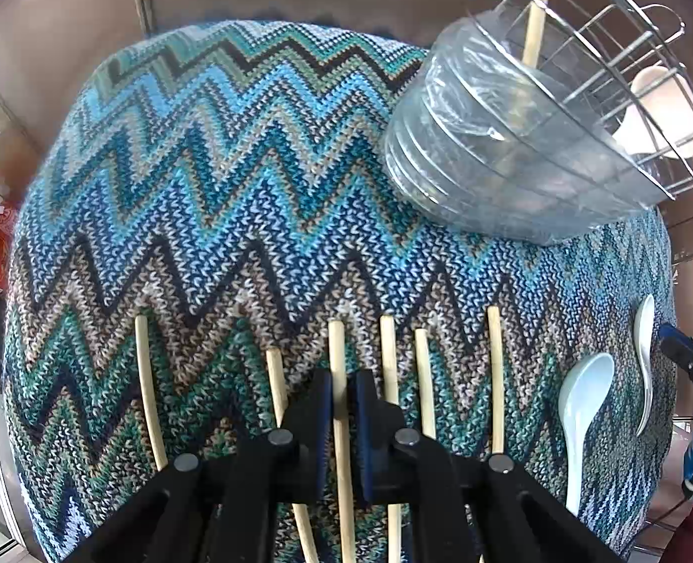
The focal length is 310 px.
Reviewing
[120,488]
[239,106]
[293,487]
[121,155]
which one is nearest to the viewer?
[293,487]

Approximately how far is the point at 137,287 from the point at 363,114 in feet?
0.469

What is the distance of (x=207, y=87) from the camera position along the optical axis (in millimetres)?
136

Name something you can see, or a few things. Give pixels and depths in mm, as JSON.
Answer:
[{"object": "knitted zigzag cloth", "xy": [228, 201], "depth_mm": 125}]

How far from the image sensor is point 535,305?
15.0 centimetres

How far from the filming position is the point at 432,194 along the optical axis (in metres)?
0.127

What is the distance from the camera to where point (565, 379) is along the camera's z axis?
5.42 inches

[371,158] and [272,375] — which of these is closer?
[272,375]

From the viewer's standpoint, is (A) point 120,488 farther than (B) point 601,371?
No

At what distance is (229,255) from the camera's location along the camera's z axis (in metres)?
0.120

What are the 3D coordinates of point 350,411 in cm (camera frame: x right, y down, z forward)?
(0.2, 5.3, 11.7)

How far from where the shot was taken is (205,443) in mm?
101

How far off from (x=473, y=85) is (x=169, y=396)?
0.507 feet

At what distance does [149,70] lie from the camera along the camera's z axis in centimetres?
13.0

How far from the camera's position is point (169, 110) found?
0.418 feet

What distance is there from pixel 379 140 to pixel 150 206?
11.8 cm

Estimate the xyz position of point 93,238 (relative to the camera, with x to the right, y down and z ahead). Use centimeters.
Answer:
(-11.4, -2.1, 10.3)

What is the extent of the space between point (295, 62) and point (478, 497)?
0.223 metres
